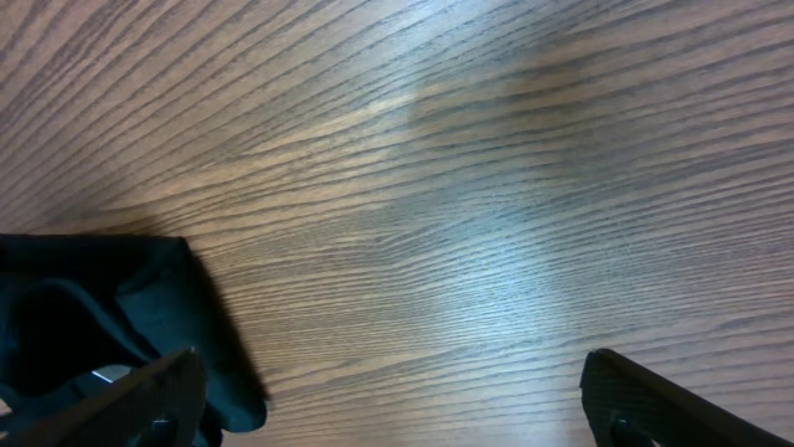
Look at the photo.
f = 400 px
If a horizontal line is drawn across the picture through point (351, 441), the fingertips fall above it.
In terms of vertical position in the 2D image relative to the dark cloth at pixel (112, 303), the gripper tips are further down.
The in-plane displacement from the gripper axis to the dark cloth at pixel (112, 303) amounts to 175 mm left and 78 mm down.
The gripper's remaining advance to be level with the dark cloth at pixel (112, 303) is 131 mm.
